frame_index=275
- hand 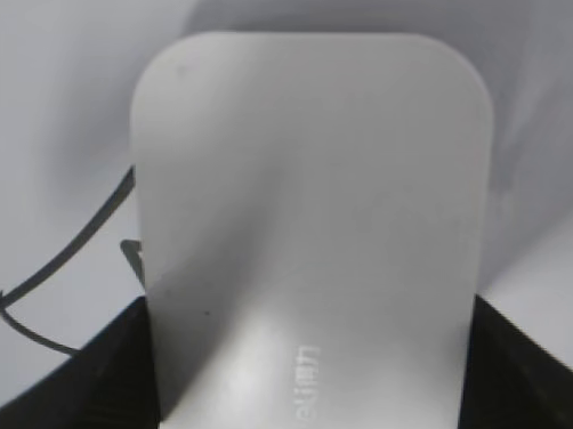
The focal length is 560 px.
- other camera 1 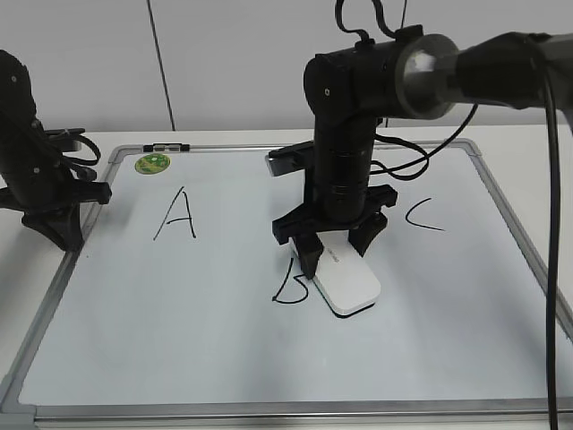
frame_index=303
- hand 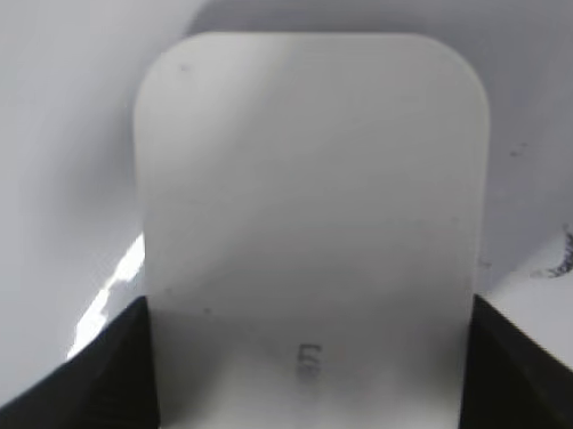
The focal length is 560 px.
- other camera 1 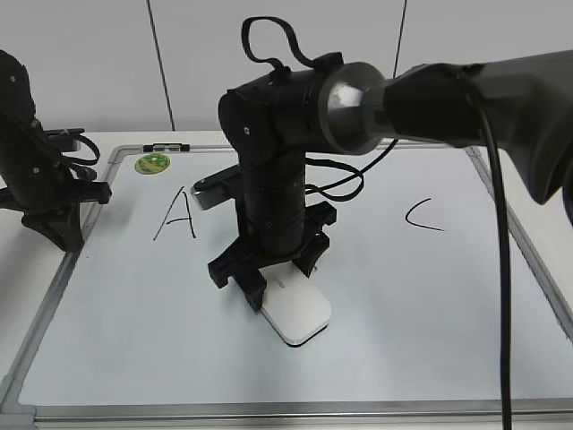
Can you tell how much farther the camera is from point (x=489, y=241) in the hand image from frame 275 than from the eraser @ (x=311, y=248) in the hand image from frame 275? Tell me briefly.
Point (x=489, y=241) in the hand image from frame 275 is farther by 3.9 cm.

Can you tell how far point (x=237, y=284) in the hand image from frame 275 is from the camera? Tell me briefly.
The depth is 10.3 cm.

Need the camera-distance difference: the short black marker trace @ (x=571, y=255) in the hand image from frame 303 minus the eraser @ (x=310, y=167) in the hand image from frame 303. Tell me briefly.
Around 4.3 cm, I think.

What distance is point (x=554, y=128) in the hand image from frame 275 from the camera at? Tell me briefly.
Maybe 12.7 cm.

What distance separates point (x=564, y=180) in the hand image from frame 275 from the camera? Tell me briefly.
Point (x=564, y=180) in the hand image from frame 275 sits about 13.1 cm away.

